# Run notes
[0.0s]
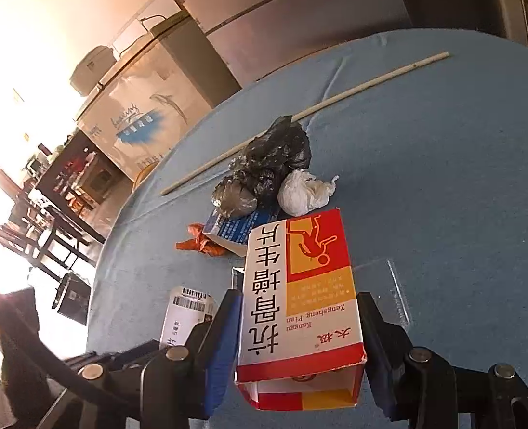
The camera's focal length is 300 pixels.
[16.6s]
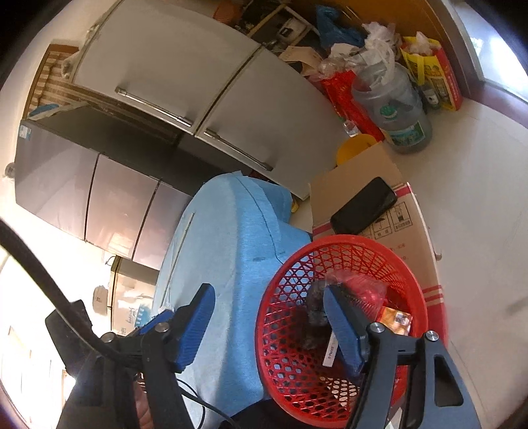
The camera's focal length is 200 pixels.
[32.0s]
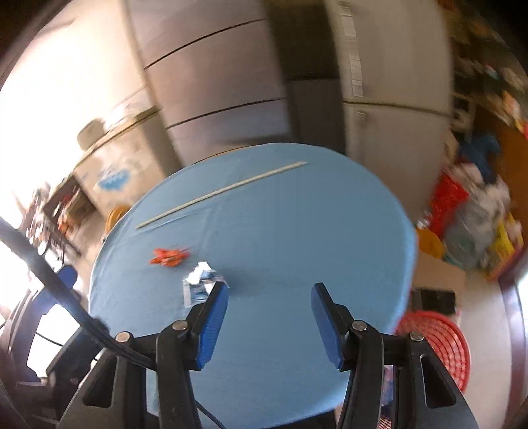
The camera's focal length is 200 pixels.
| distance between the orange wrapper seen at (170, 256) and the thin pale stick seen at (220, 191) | 24.7 centimeters. |
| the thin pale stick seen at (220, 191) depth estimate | 56.7 centimeters. |
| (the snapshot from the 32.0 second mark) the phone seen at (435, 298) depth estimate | 36.9 centimeters. |
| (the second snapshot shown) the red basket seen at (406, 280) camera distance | 15.9 centimeters. |
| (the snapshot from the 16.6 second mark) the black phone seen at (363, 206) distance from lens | 36.5 centimeters. |
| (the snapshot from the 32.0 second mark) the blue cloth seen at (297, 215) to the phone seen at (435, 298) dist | 43.4 centimeters. |
